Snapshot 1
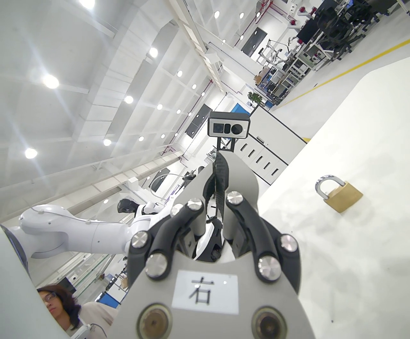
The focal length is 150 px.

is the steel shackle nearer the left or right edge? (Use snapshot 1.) right
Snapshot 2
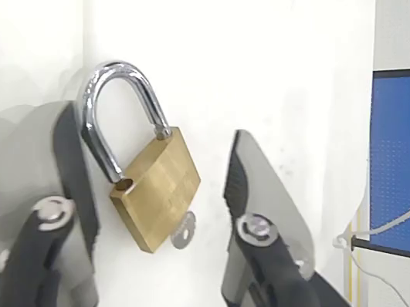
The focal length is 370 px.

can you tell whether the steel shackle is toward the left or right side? left
